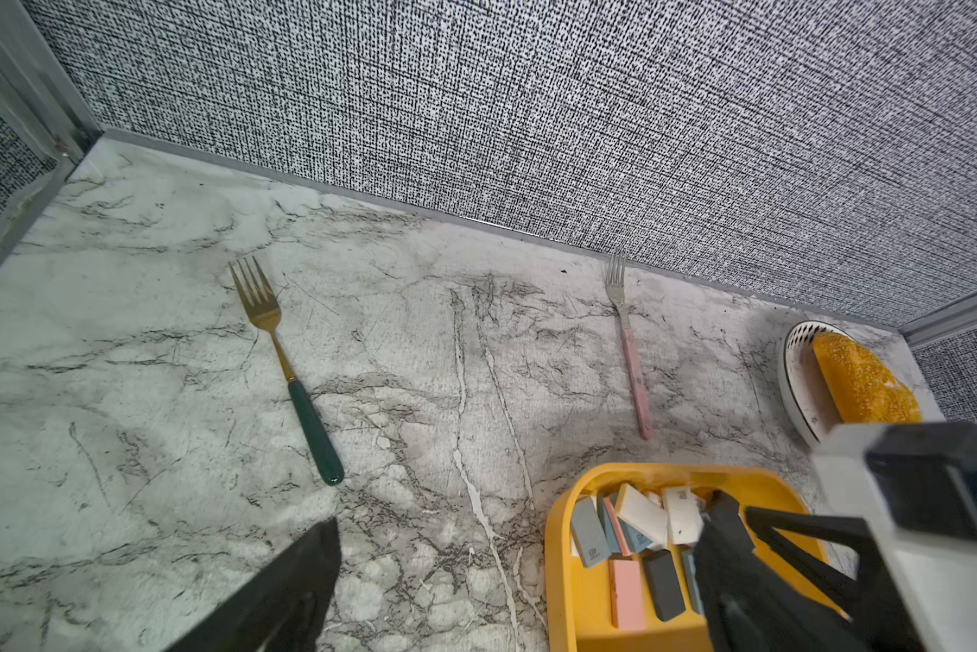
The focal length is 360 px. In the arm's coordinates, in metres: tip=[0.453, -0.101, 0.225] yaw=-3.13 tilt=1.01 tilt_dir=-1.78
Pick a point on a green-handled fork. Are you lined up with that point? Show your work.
Green-handled fork: pixel (292, 372)
Where the gripper would land, going straight down: (416, 544)
Error right in the picture ~ -0.111 m
Error up in the picture ~ 0.111 m
Picture right, in the arm's axes = (cos(yaw), sin(yaw)) = (cos(-3.13), sin(-3.13)) = (-1.000, -0.012)
Picture up, in the arm's axes = (-sin(yaw), cos(yaw)) = (0.012, -1.000)
Move = error right * picture right + error up * picture up = -0.111 * (-1.000, -0.012) + 0.111 * (0.012, -1.000) = (0.112, -0.110) m
New position = tip + move = (0.453, -0.101) + (0.112, -0.110) = (0.565, -0.211) m
Length of the move = sqrt(0.112**2 + (-0.110)**2) = 0.157 m
Lined up (within 0.02 m)? 0.157 >= 0.02, so no
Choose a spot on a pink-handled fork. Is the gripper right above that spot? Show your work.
Pink-handled fork: pixel (630, 362)
Where the gripper would land, going straight down: (416, 544)
Error right in the picture ~ 0.206 m
Error up in the picture ~ 0.162 m
Picture right, in the arm's axes = (cos(yaw), sin(yaw)) = (cos(-3.13), sin(-3.13)) = (-1.000, -0.012)
Picture up, in the arm's axes = (-sin(yaw), cos(yaw)) = (0.012, -1.000)
Move = error right * picture right + error up * picture up = 0.206 * (-1.000, -0.012) + 0.162 * (0.012, -1.000) = (-0.204, -0.164) m
New position = tip + move = (0.453, -0.101) + (-0.204, -0.164) = (0.249, -0.265) m
Length of the move = sqrt((-0.204)**2 + (-0.164)**2) = 0.262 m
Lined up (within 0.02 m)? 0.262 >= 0.02, so no
